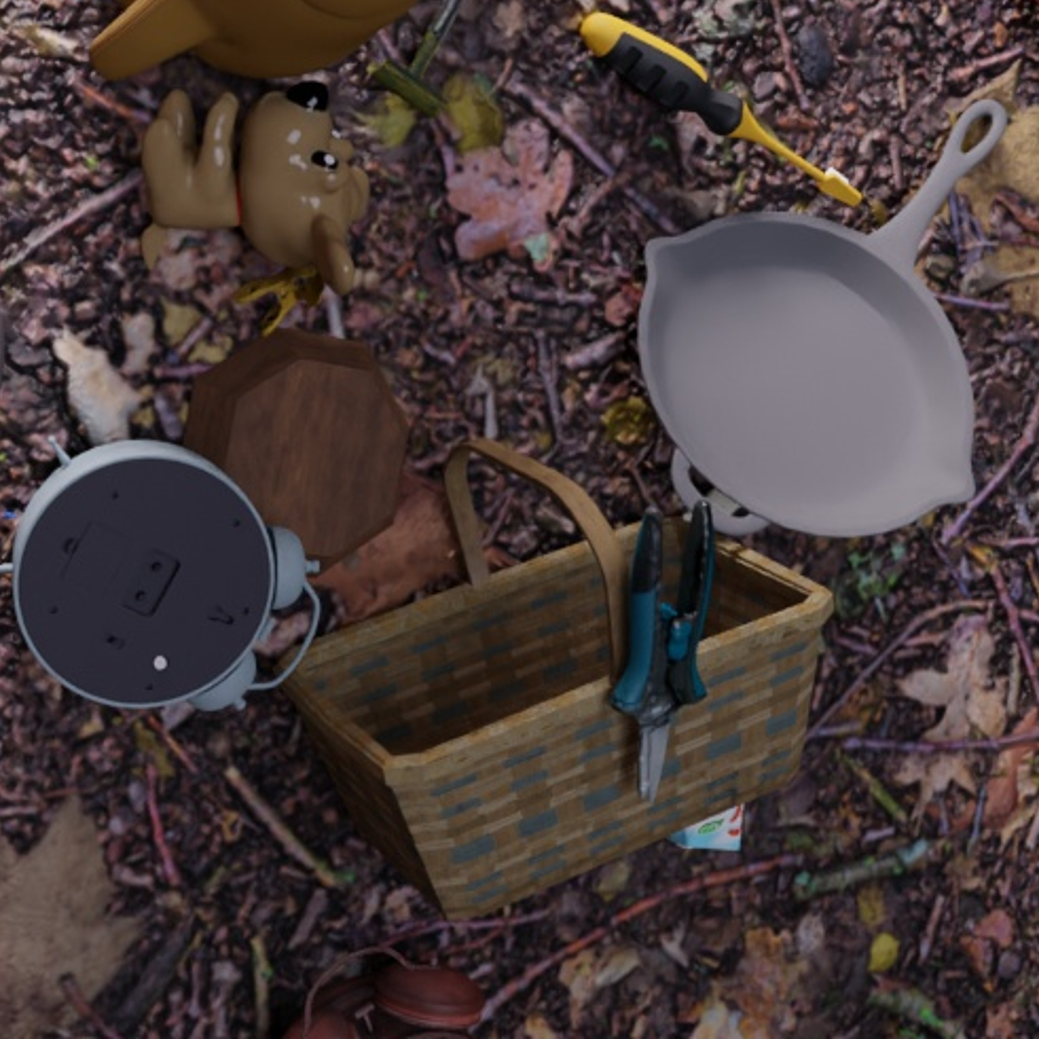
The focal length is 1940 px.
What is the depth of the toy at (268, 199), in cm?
93.7
